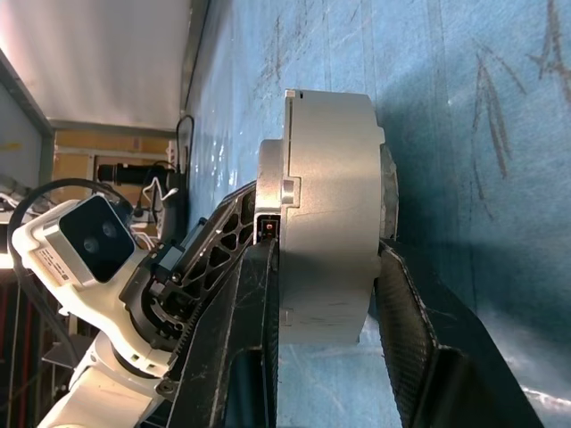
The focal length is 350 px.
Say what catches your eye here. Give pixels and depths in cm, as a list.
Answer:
- motor housing [326, 177]: 8.8 cm

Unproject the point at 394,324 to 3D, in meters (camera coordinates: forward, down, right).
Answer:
(0.078, 0.024, 0.025)

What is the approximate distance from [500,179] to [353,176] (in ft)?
0.123

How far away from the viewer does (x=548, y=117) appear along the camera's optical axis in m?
0.079

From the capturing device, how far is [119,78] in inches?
37.12

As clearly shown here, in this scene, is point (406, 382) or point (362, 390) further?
point (362, 390)

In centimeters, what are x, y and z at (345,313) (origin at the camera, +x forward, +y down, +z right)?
(9.8, 2.7, 1.8)

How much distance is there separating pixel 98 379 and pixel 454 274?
185 millimetres

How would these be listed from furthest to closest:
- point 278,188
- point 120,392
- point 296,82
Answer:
point 296,82 → point 120,392 → point 278,188

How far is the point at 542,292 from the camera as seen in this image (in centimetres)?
7.9

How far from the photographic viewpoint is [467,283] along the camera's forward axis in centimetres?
9.6

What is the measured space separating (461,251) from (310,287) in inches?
1.73

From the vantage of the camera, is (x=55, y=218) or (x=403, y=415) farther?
(x=55, y=218)

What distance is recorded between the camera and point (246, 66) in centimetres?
32.8

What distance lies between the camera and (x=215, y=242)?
5.60 inches

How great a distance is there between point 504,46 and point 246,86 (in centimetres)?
26.4

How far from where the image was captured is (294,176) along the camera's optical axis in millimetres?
89

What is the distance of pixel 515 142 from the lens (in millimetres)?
86
